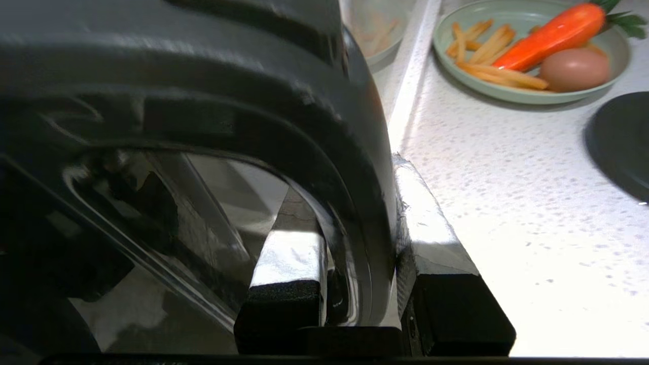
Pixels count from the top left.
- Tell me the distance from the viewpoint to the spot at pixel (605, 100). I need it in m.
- 0.319m
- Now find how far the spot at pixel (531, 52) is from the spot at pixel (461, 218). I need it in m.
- 0.208m
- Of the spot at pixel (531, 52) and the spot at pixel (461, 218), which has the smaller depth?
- the spot at pixel (461, 218)
